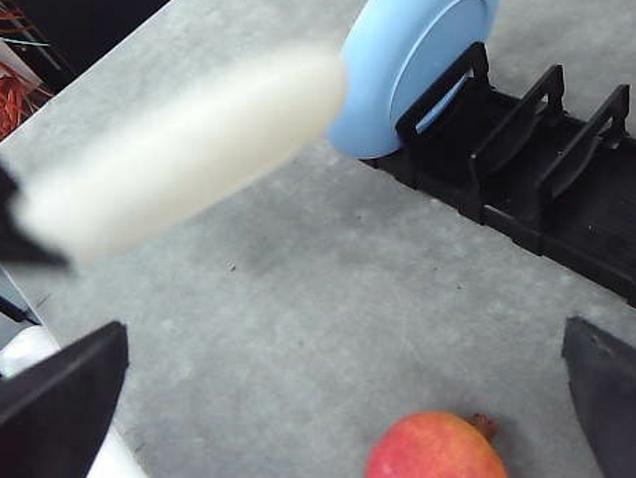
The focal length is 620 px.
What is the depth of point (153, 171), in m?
0.296
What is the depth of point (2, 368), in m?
0.589
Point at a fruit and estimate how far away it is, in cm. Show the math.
Pixel: (434, 471)
Edges: (366, 467), (503, 467)
Apparent size = 503 - 366 = 137 px
Physical size ≈ 7.3 cm
Distance = focal length * physical size / apparent size = 620 * 7.3 / 137 = 33.0 cm
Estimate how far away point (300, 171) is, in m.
0.605
